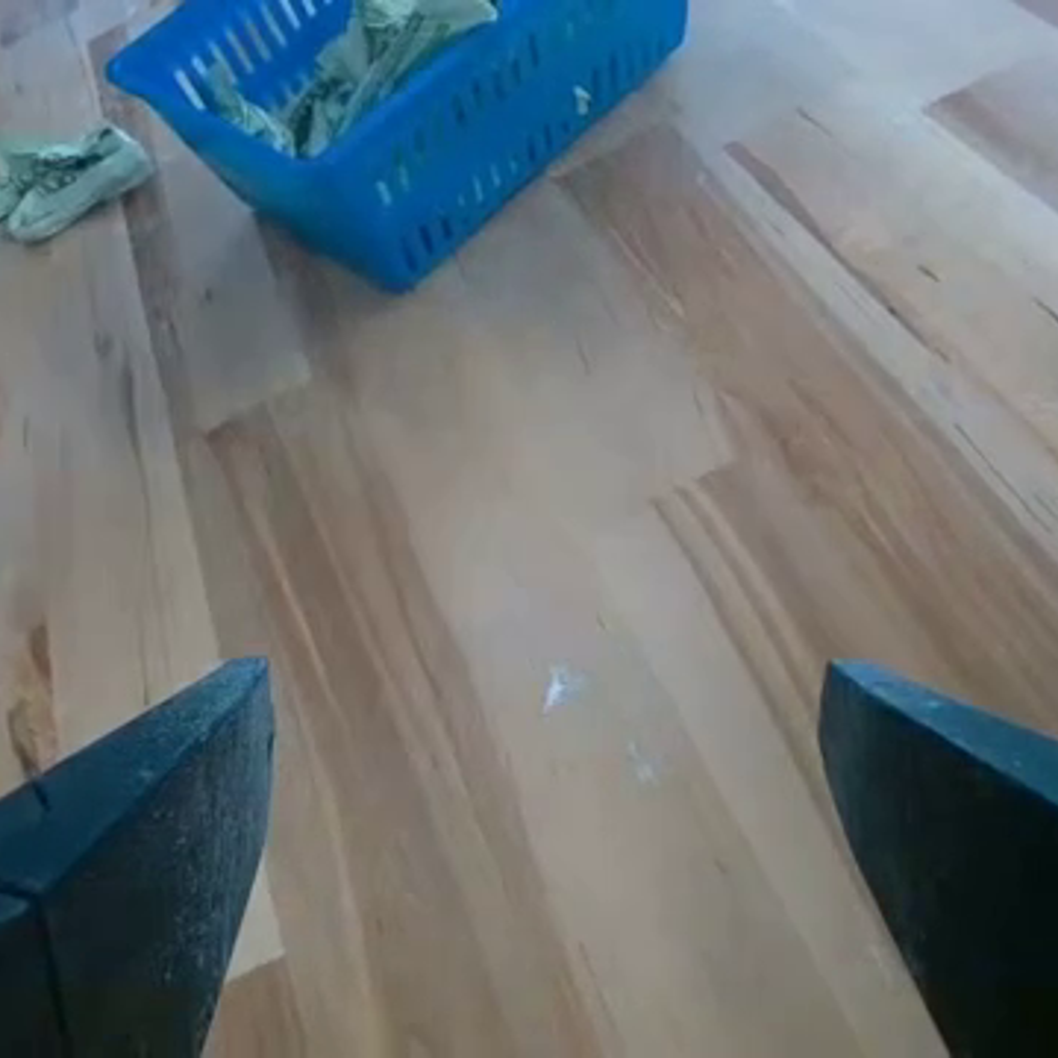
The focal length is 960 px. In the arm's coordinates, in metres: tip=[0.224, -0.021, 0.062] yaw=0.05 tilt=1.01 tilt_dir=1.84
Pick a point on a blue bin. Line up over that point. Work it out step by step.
Blue bin: at (412, 177)
Going straight down, the gripper lands at: (681, 879)
Offset right in the image: about -0.042 m
Offset up in the image: about 0.173 m
Image right, in the arm's axes = (cos(yaw), sin(yaw)) = (cos(0.05), sin(0.05)) = (0.999, 0.050)
Image up, in the arm's axes = (-sin(yaw), cos(yaw)) = (-0.050, 0.999)
Move = offset right * image right + offset up * image up = -0.042 * (0.999, 0.050) + 0.173 * (-0.050, 0.999) = (-0.051, 0.171) m
Goal = tip + move = (0.224, -0.021) + (-0.051, 0.171) = (0.173, 0.150) m
Distance to move = sqrt((-0.051)^2 + 0.171^2) = 0.178 m
Lined up already (within 0.02 m)? 0.178 >= 0.02, so no
